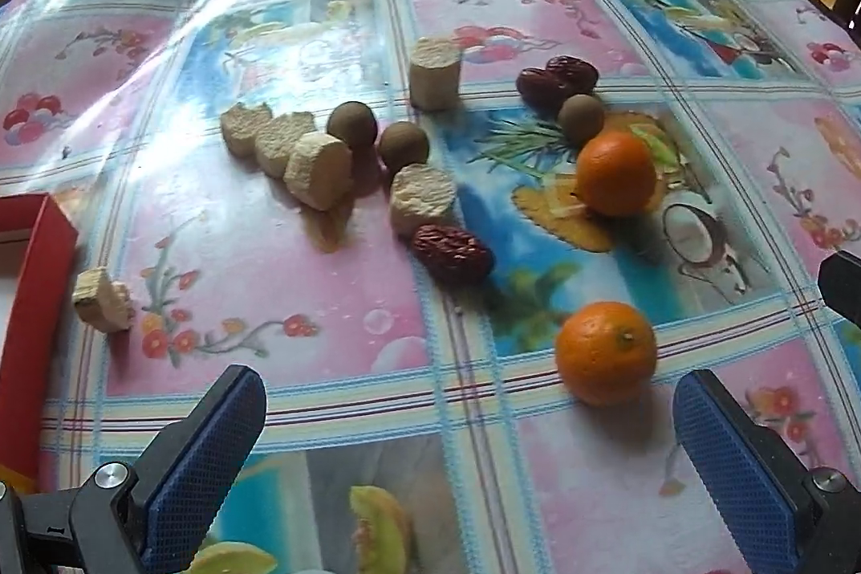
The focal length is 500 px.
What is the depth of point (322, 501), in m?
0.132
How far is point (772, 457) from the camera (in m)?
0.072
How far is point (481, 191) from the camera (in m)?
0.207
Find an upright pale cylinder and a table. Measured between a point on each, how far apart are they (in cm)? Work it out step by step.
Upright pale cylinder: pixel (434, 74), depth ≈ 21.7 cm
Table: pixel (756, 165), depth ≈ 23.0 cm
Difference across the image ≈ 17.3 cm
Depth difference = 23.0 - 21.7 = 1.3 cm
Total distance = √(difference across the image² + depth difference²) = √(17.3² + 1.3²) = 17.3 cm
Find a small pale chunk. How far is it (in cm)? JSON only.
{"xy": [104, 299], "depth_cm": 14.5}
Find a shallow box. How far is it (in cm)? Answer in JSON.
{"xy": [43, 278], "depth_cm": 14.6}
